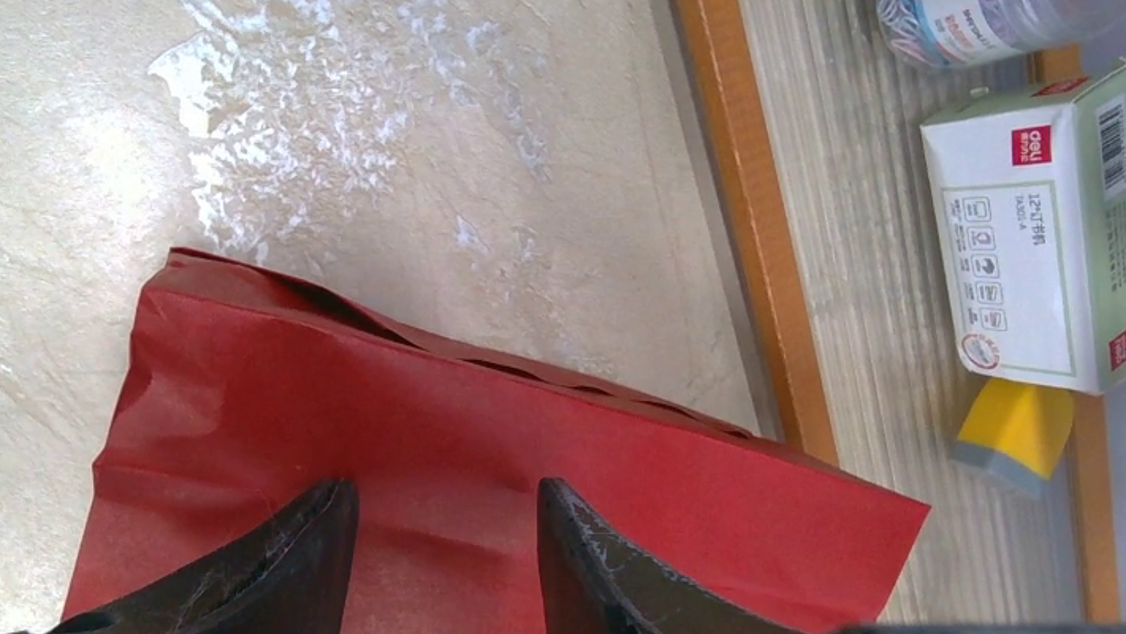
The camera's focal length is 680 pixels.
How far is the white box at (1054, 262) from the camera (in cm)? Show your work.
Physical span ≈ 11.5 cm
Opposite edges: (1026, 90), (1076, 390)
Span in pixels = sqrt((1076 - 1026)^2 + (390 - 90)^2) = 304 px
Distance from the camera = focal length * physical span / span in pixels = 680 * 11.5 / 304 = 25.7 cm
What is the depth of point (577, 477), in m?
0.173
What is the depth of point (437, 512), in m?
0.166
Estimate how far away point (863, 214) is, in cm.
28.1
